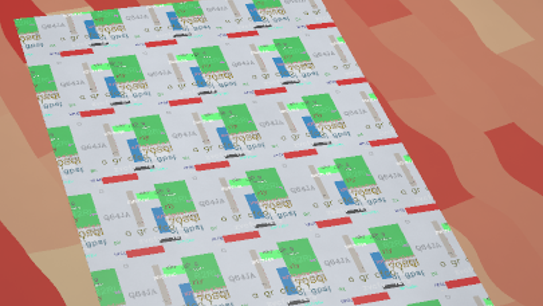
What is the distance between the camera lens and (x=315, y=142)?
75.3cm

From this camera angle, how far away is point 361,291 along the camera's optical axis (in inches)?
26.59

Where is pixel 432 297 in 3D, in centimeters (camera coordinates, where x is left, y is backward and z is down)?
(-8.7, -68.1, 7.9)

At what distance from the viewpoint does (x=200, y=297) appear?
0.655m

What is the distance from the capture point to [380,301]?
0.673 meters

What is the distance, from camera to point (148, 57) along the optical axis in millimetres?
785

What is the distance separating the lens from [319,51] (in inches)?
32.07

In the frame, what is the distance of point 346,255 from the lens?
0.692 m

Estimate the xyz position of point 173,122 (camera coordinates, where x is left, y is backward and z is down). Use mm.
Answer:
(59, -746, -18)

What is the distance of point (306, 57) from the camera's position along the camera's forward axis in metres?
0.809

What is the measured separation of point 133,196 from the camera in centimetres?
69.8
